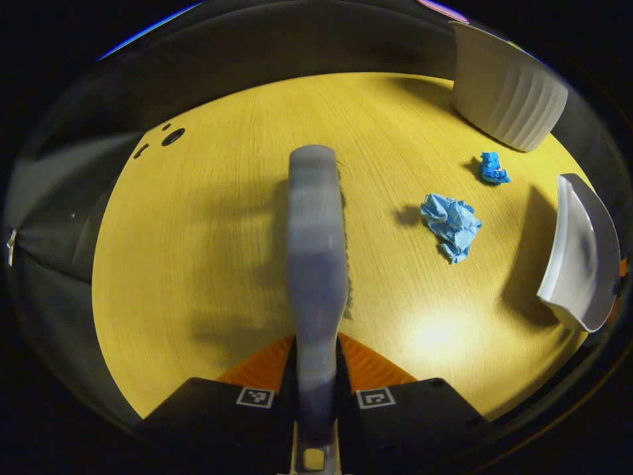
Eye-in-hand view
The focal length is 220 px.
Q1. Work out how far the point at (255, 274) is from the point at (275, 280). Report lengths in centimetres. Round it.
A1. 2 centimeters

Q2. i need the depth for the point at (275, 280)
[A] 15 centimeters
[B] 41 centimeters
[C] 25 centimeters
A2. A

Q3. The point at (192, 356) and the point at (215, 150): which of them is farther from the lens?
[A] the point at (215, 150)
[B] the point at (192, 356)
A3. A

Q4. How far from the camera would you say the point at (343, 101) is?
[A] 6 centimeters
[B] 12 centimeters
[C] 22 centimeters
[D] 3 centimeters
A4. C

Q5. How far is the point at (255, 274) from where the picture was taken?
[A] 22 centimeters
[B] 11 centimeters
[C] 16 centimeters
[D] 31 centimeters
A5. C

